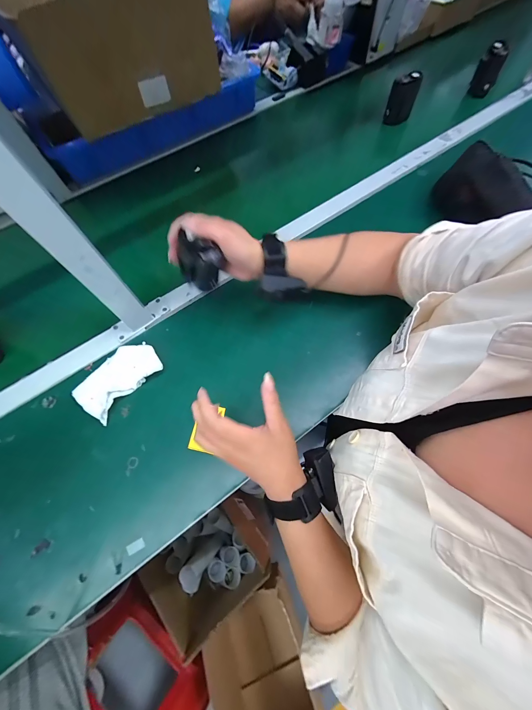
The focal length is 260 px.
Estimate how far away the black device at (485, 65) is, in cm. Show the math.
Edges: (502, 40), (475, 98)
Actual size ≈ 16.1 cm
Size in pixels = √((502 - 475)² + (98 - 40)²) = 64 px
Distance = focal length × actual size / size in pixels = 260 × 16.1 / 64 = 65.4 cm
